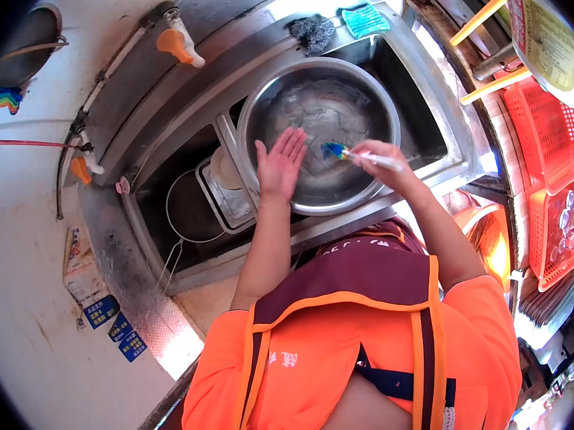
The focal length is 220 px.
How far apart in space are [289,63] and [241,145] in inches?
8.71

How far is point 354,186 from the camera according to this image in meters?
0.482

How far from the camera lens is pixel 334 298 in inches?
7.06

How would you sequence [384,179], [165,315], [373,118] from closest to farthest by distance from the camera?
[384,179] < [373,118] < [165,315]

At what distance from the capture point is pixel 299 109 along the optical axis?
469mm

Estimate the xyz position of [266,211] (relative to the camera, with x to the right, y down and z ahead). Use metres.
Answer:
(-0.036, -0.007, 0.395)

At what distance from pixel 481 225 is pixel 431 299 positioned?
750mm

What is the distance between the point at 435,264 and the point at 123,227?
0.865 m

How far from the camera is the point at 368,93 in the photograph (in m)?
0.394

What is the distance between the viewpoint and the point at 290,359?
177 mm

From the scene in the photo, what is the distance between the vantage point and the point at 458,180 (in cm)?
35.4

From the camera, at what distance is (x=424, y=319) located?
0.155 meters

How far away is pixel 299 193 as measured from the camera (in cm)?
53.5

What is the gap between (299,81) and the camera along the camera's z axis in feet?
1.475

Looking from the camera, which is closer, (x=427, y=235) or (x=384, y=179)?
(x=427, y=235)

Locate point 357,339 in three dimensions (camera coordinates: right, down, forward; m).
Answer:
(0.069, 0.123, 0.185)

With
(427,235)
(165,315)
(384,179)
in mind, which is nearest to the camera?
(427,235)

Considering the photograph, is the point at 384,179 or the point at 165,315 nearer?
the point at 384,179

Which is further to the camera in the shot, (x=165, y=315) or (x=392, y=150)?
(x=165, y=315)

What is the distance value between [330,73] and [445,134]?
27.7 cm

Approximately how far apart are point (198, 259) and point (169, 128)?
53.6 cm

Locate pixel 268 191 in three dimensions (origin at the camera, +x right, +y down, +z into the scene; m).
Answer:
(-0.034, -0.043, 0.399)

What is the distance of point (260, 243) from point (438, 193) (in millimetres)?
1281
